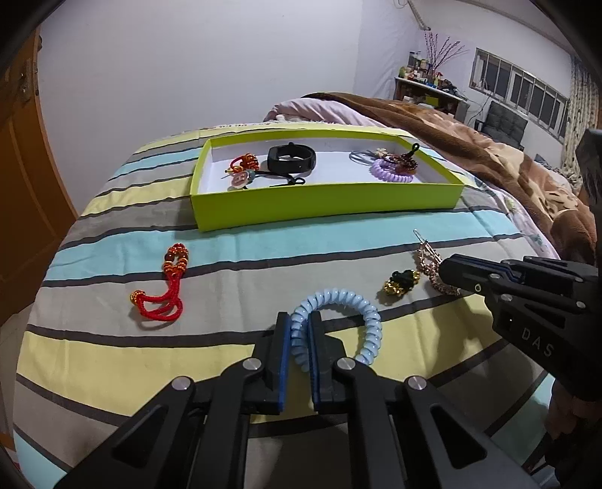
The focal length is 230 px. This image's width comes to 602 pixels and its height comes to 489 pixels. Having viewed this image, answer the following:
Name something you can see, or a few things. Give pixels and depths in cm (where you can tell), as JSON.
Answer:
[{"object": "rose-gold beaded hair clip", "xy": [429, 259], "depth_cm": 16.3}, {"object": "red cord bracelet", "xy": [175, 287]}, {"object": "lime-green tray", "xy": [327, 203], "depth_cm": 18.0}, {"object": "light blue coil hair tie", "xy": [361, 301]}, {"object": "black-and-gold beaded tie", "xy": [400, 282]}, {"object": "black band", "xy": [291, 158]}]

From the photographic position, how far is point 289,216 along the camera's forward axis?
181 millimetres

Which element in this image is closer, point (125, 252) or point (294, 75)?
point (125, 252)

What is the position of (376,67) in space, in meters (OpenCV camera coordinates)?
(0.695, -1.684, 1.425)

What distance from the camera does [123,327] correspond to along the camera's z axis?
0.373 ft

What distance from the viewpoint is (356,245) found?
17.2 centimetres

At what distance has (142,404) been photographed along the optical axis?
84 millimetres

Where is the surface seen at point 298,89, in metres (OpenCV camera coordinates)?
(0.012, -1.106, 1.224)

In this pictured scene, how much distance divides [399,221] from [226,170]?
18.5cm

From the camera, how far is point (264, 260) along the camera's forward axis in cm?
15.7

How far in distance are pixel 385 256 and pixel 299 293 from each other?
0.073 m

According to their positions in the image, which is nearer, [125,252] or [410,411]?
[410,411]

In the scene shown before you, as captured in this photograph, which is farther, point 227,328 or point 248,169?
point 248,169

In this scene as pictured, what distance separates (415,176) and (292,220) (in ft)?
0.638

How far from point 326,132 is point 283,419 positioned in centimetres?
31.4

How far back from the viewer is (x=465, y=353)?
0.362ft

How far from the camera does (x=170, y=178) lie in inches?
9.44

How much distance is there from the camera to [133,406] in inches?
3.22
